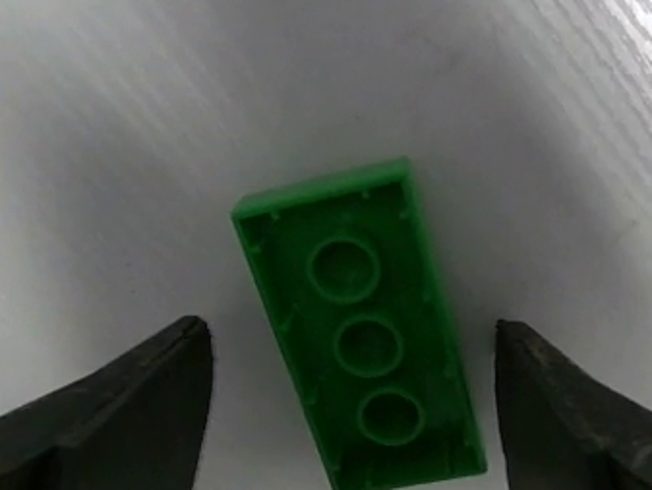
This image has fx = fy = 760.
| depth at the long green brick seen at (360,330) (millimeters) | 143 |
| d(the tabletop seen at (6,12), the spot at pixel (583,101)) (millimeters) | 104 |
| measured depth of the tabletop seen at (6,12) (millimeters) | 139 |
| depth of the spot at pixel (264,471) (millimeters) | 171 |
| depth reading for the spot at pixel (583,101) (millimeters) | 131 |
